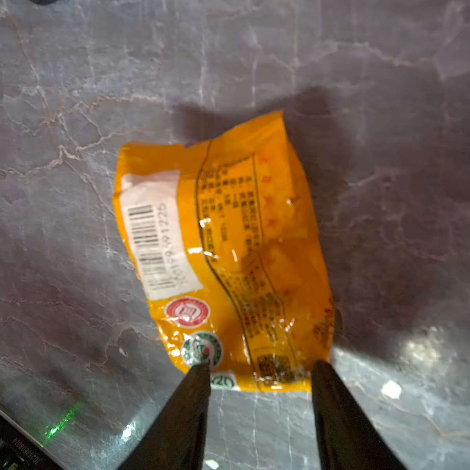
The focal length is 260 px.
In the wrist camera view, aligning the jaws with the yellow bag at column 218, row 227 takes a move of 0.012 m to the left and 0.054 m up.
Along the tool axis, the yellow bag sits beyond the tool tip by 0.007 m.
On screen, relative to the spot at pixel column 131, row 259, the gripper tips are lower.
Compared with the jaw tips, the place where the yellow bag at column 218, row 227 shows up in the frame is higher.
